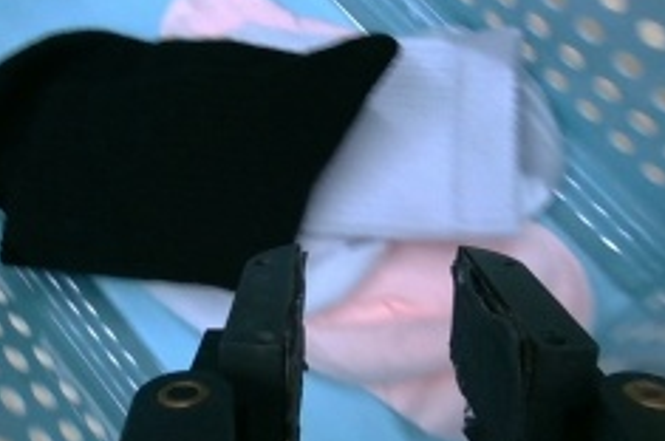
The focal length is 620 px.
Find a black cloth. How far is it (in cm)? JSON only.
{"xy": [142, 148], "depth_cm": 19.7}
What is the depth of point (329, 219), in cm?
20.6
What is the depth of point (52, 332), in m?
0.23
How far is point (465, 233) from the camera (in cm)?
19.9
